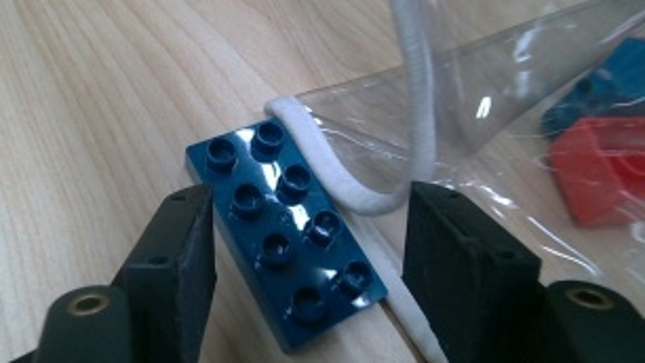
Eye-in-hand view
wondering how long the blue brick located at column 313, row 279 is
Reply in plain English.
Measured along its longest side, the blue brick located at column 313, row 279 is about 2.4 in.
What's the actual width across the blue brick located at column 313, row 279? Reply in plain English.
The blue brick located at column 313, row 279 is roughly 1.2 in across.
